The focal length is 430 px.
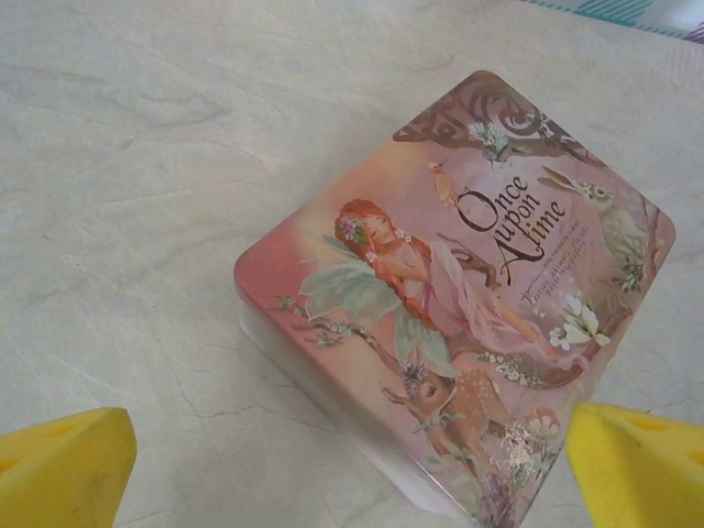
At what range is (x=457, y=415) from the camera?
0.668ft

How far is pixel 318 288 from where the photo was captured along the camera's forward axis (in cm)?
21.4

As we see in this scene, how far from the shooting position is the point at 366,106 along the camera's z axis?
15.20 inches

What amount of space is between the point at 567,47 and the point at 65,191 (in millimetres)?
531

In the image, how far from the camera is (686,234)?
0.412 m

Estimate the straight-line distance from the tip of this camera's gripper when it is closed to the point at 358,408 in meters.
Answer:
0.112

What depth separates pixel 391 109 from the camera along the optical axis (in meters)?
0.391

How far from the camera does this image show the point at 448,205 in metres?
0.253

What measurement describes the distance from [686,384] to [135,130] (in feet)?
1.561

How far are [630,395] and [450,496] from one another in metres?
0.221

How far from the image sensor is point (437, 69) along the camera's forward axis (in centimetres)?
42.7

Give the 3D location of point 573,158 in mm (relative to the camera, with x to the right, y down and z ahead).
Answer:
(156, -73, 293)

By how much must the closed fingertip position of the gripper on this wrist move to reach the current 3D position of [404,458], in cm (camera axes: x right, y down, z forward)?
(2.7, 5.5, 10.9)

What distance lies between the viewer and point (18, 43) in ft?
1.091

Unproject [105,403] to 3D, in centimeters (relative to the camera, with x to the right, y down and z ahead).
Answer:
(-13.9, 8.0, 24.8)

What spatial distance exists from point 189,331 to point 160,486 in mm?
89

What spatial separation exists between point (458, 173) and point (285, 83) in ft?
0.639

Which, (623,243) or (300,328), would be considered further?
(623,243)

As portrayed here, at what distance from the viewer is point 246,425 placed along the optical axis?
260 millimetres

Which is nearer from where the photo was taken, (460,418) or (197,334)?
(460,418)

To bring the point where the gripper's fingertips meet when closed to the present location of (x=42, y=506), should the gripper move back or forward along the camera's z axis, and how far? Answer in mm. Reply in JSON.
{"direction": "back", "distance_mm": 26}

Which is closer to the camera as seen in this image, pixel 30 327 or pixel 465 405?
pixel 465 405

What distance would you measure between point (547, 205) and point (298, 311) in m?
0.173

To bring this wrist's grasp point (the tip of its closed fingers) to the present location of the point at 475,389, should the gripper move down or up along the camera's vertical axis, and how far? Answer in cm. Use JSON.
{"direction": "down", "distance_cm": 2.6}

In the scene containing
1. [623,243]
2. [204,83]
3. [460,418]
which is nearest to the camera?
[460,418]

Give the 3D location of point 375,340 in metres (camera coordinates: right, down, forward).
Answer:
(0.014, 0.036, 0.210)

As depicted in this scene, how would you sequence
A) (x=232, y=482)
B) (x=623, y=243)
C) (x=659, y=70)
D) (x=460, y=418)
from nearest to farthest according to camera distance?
(x=460, y=418), (x=232, y=482), (x=623, y=243), (x=659, y=70)
